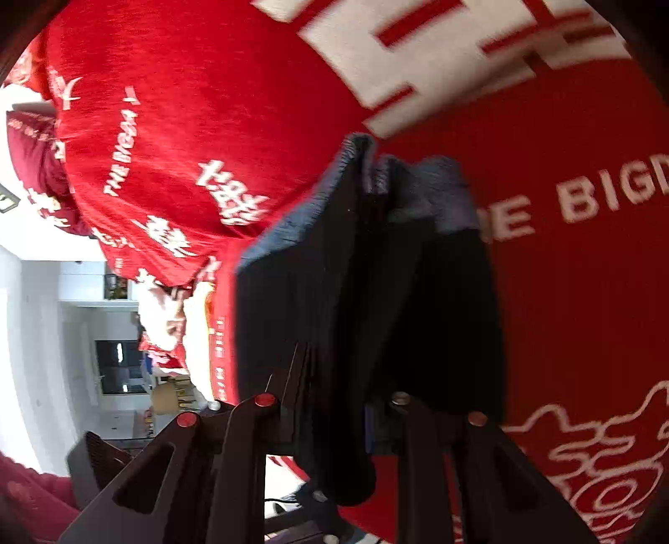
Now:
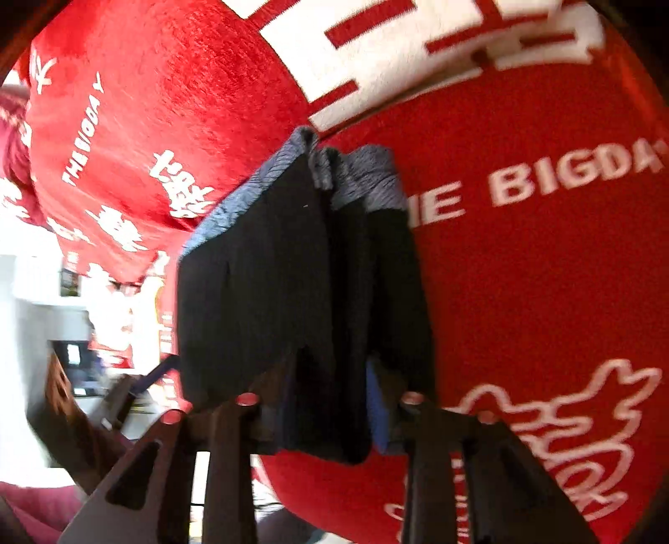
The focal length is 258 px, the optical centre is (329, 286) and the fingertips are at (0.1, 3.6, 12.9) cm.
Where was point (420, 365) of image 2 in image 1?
[487, 385]
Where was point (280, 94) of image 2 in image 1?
[333, 100]
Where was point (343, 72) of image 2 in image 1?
[398, 76]
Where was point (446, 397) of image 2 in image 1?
[513, 416]
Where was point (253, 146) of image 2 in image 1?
[308, 154]
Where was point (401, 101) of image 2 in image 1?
[458, 106]
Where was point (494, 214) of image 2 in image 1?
[564, 232]
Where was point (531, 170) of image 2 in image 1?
[594, 184]
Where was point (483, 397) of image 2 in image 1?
[543, 416]
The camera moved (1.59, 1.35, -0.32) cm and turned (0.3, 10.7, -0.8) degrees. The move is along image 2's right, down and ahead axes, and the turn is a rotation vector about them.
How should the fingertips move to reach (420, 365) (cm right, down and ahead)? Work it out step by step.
In image 1: (487, 385)
Lens distortion: too large to triangulate
Depth by eye ≈ 12.0 cm
Right of the camera ≈ 4.6 cm
Down from the camera ≈ 4.0 cm
Offset = (right, down, depth) − fingertips = (4.6, 4.0, 12.0) − (0.1, 3.6, 12.9) = (4.5, 0.4, -0.9) cm
Is that point where the fingertips would close? maybe
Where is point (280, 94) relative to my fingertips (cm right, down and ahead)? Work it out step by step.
In image 1: (333, 100)
Lens distortion: too large to triangulate
Depth by eye ≈ 17.7 cm
Right of the camera ≈ -4.3 cm
Down from the camera ≈ -16.8 cm
Offset = (right, down, depth) − fingertips = (-4.3, -16.8, 17.7) − (0.1, 3.6, 12.9) = (-4.4, -20.4, 4.8) cm
Is that point where the fingertips would close? no
